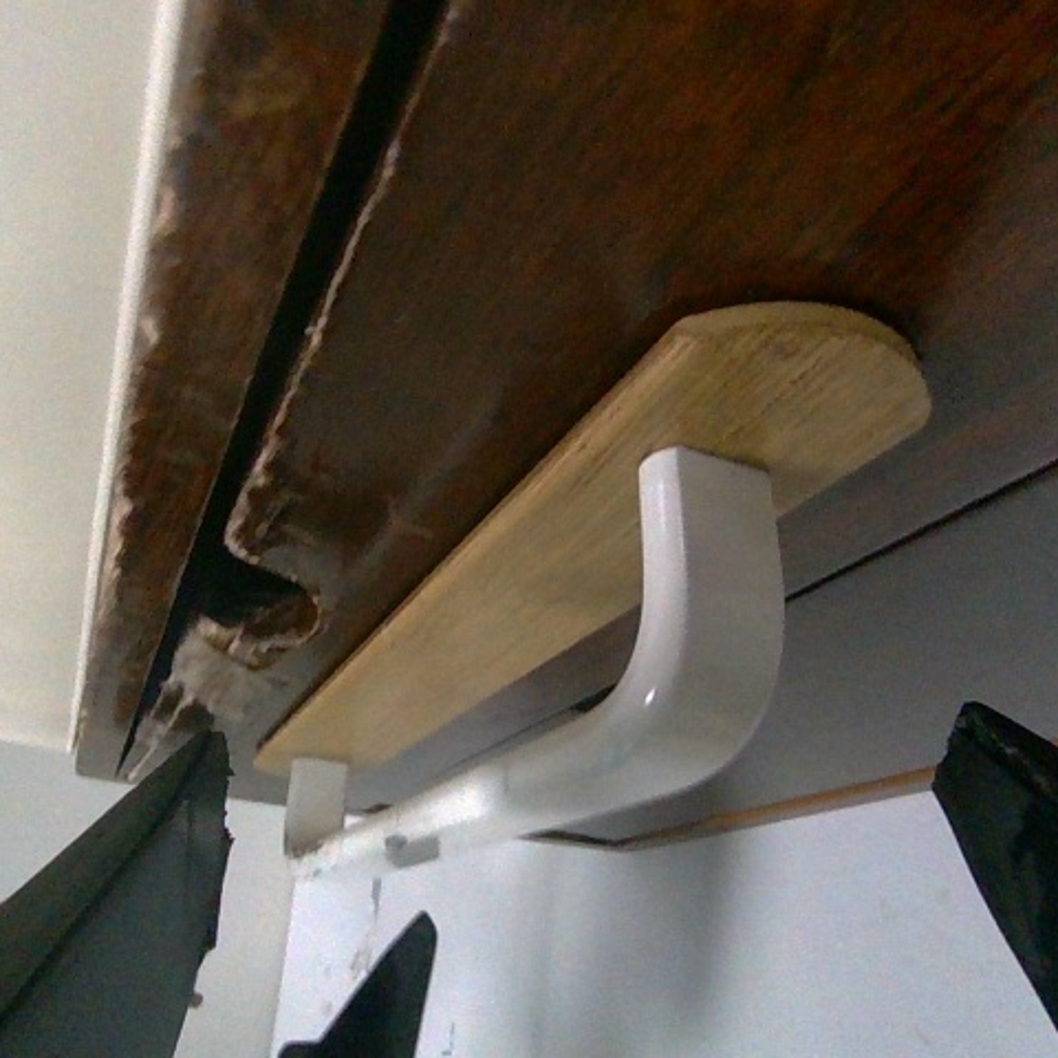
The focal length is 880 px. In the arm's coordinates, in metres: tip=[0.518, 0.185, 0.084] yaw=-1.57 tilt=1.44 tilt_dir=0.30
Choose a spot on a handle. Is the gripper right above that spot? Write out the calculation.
Handle: at (710, 640)
Going straight down, the gripper lands at: (545, 736)
Gap right in the picture ~ 0.027 m
Gap up in the picture ~ -0.002 m
Picture right, in the arm's axes = (cos(yaw), sin(yaw)) = (cos(-1.57), sin(-1.57)) = (0.001, -1.000)
Picture up, in the arm's axes = (-sin(yaw), cos(yaw)) = (1.000, 0.001)
Move = gap right * picture right + gap up * picture up = 0.027 * (0.001, -1.000) + (-0.002) * (1.000, 0.001) = (-0.002, -0.027) m
New position = tip + move = (0.518, 0.185) + (-0.002, -0.027) = (0.516, 0.158) m
Length of the move = sqrt((-0.002)**2 + (-0.027)**2) = 0.027 m
Lined up (within 0.02 m)? 0.027 >= 0.02, so no
